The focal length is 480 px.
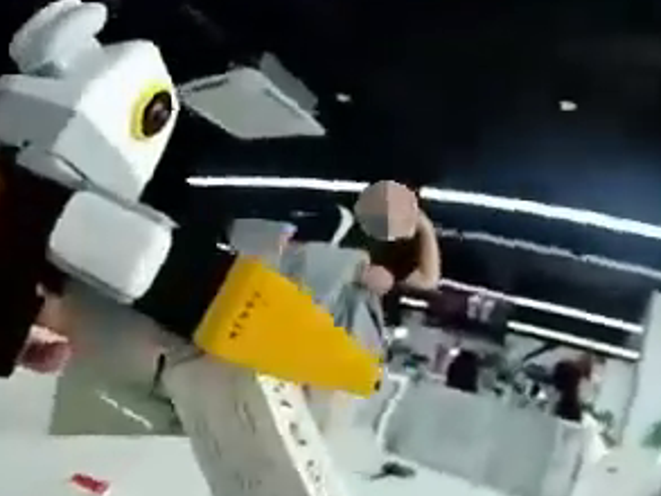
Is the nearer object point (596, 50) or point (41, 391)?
point (41, 391)

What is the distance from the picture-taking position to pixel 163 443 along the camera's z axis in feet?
2.180

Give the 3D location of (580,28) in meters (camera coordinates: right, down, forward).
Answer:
(1.345, -1.227, 2.125)

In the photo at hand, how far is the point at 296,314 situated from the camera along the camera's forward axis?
120 mm

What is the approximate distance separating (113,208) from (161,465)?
0.560 meters

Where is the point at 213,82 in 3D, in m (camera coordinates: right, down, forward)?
(-0.800, -1.219, 3.239)

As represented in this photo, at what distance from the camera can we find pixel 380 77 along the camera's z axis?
3.099 meters

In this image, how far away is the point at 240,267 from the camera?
0.403 ft

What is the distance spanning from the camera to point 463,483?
0.925 m

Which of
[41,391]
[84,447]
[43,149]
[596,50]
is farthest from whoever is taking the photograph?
[596,50]

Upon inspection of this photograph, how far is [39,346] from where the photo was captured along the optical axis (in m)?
0.175

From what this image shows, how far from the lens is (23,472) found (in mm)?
388

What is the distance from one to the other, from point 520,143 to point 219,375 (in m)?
3.679

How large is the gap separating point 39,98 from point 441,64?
300.5 cm

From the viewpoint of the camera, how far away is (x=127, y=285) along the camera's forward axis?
4.67 inches

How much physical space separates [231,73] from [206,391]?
10.855 ft

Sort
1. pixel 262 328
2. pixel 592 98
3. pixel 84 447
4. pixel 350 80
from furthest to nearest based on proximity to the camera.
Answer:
pixel 350 80
pixel 592 98
pixel 84 447
pixel 262 328

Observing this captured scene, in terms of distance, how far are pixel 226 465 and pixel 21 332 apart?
4.09 inches

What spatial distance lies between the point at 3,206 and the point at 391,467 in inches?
37.58

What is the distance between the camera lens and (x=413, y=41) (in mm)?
2678

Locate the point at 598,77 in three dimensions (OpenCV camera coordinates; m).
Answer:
(1.623, -1.091, 2.451)

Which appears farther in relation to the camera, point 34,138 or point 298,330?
point 34,138

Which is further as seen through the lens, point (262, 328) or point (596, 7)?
point (596, 7)
